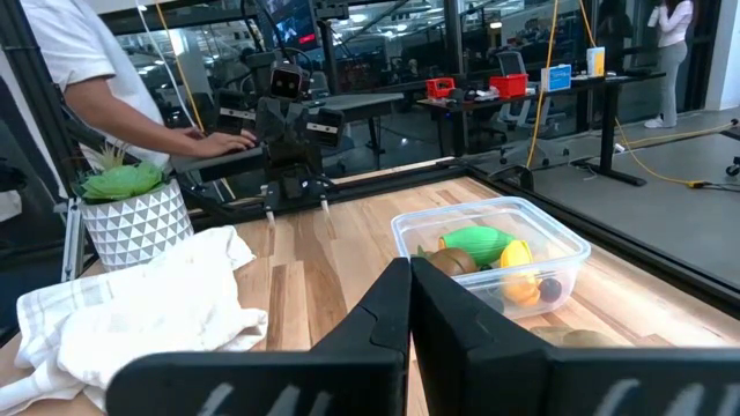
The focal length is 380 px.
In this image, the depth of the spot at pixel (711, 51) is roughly 3.91 m.
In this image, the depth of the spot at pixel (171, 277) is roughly 0.41 m.
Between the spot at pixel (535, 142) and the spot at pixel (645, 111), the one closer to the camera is the spot at pixel (535, 142).
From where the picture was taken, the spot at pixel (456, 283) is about 0.09 m away.
